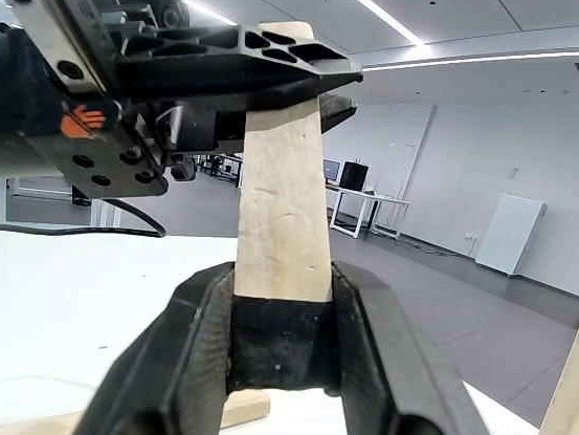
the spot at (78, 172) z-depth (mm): 126
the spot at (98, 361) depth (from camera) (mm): 300
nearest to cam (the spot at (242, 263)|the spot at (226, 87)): spot at (242, 263)
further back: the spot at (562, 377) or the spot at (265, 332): spot at (562, 377)
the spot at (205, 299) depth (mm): 69
